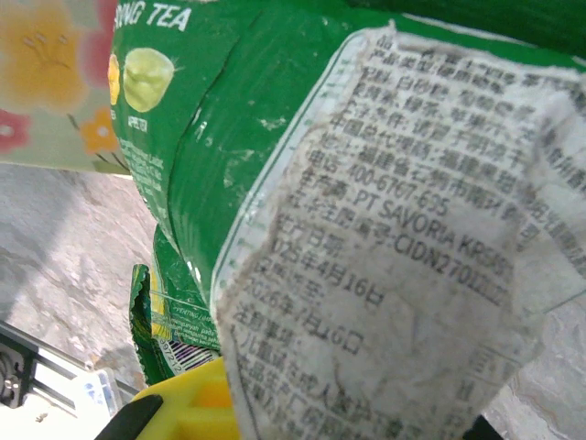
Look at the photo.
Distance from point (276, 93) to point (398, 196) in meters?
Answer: approximately 0.025 metres
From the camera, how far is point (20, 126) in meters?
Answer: approximately 0.176 metres
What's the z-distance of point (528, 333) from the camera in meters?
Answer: approximately 0.049 metres
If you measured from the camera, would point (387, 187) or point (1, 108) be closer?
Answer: point (387, 187)
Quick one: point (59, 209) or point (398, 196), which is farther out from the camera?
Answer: point (59, 209)
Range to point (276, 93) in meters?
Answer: approximately 0.056 metres
